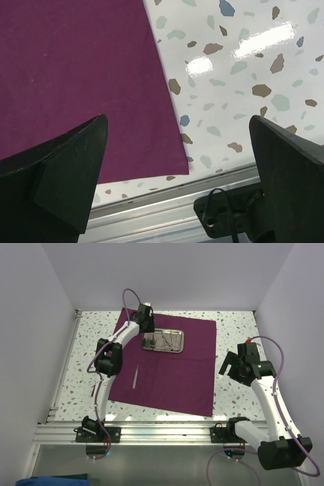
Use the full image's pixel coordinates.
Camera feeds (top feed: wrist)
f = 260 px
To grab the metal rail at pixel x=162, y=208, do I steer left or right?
left
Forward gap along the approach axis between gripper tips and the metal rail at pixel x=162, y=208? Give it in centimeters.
2.6
